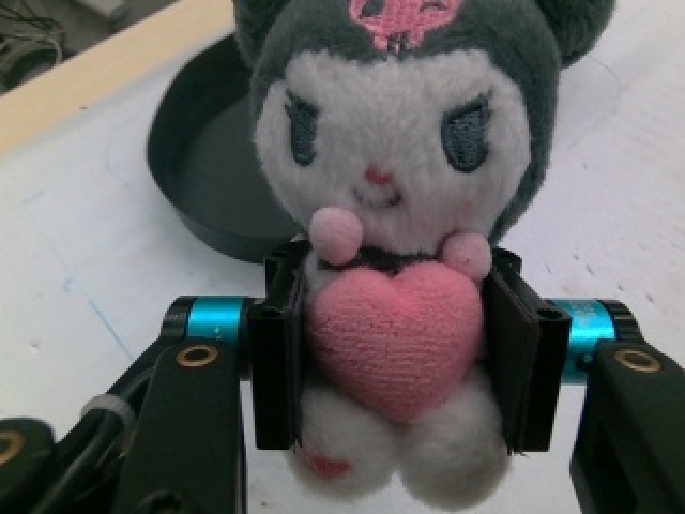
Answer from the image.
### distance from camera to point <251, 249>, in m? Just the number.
0.233

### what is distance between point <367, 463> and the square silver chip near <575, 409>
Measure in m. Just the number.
not in view

